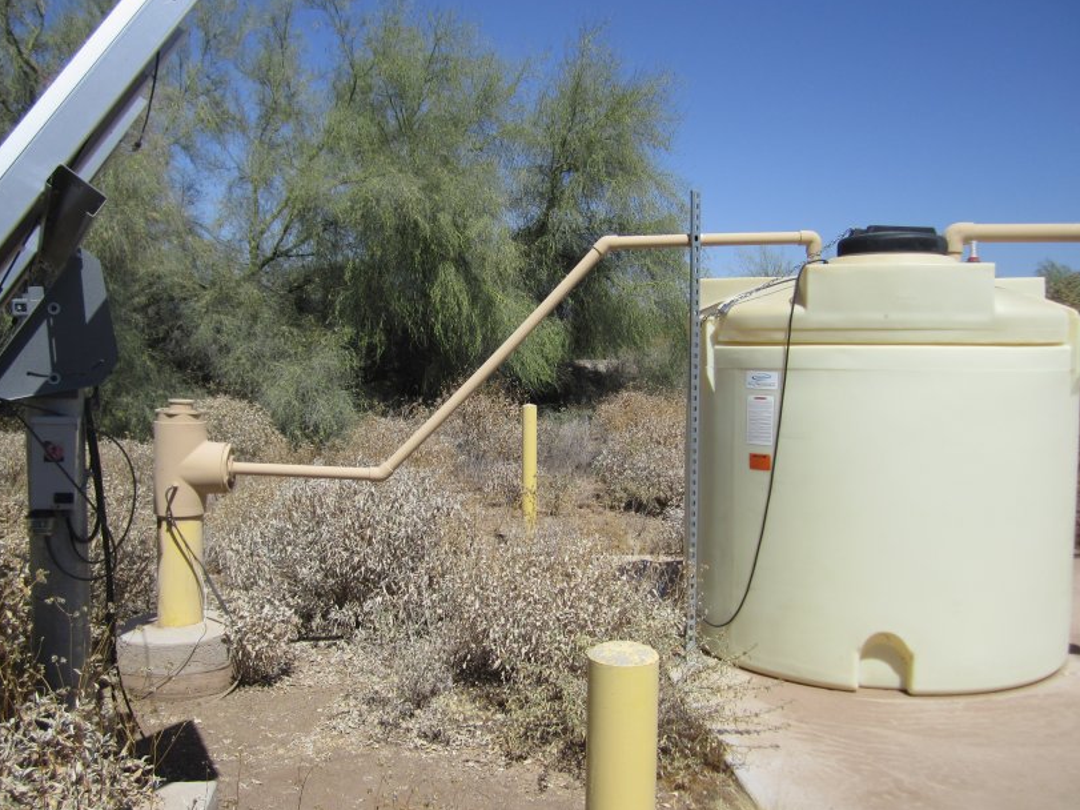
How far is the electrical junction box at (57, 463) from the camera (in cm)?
335.4
